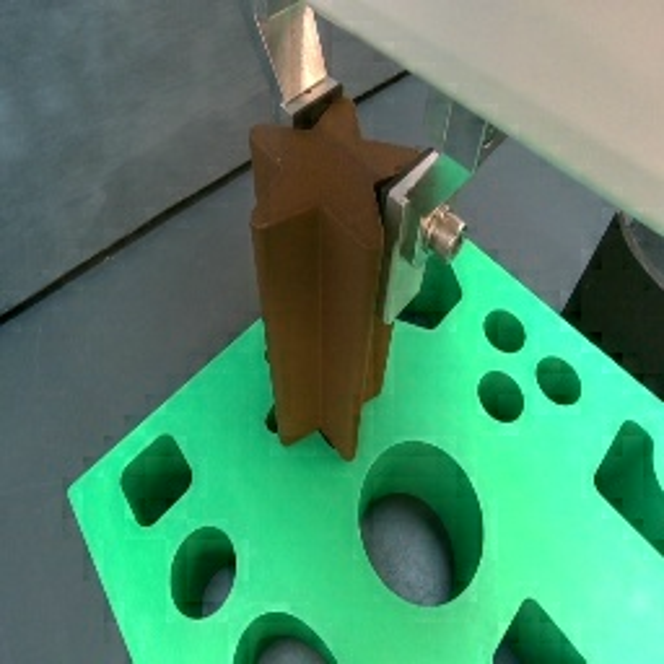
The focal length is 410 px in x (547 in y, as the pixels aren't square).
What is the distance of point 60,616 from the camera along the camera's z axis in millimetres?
201

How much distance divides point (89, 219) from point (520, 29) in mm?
321

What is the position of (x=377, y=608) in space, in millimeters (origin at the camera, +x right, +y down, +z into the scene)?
(21, 80, 157)

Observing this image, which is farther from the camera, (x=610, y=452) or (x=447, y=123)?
(x=610, y=452)

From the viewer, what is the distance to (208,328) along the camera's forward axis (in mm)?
283

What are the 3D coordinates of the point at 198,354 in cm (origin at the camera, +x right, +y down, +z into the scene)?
(-8.5, 1.0, 27.3)

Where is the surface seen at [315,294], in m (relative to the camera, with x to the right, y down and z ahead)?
(-0.003, -0.010, 0.128)

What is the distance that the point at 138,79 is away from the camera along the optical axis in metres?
0.313

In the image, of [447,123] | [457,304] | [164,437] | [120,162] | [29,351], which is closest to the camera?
[447,123]

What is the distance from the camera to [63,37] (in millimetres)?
288

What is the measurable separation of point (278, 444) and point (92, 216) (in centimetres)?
22.1

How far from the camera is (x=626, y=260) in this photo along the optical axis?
22.7cm

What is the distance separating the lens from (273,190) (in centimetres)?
11.2

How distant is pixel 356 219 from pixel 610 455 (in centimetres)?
18.3

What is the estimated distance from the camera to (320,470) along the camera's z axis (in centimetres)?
18.3

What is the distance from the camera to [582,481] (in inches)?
7.07

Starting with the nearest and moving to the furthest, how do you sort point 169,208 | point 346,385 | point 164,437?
point 346,385, point 164,437, point 169,208

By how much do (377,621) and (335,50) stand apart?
375mm

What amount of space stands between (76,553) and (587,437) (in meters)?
0.263

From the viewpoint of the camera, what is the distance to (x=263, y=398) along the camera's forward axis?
7.90 inches

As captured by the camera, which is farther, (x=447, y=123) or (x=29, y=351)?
(x=29, y=351)

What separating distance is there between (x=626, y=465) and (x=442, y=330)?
0.336 ft

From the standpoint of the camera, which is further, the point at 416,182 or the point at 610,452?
the point at 610,452
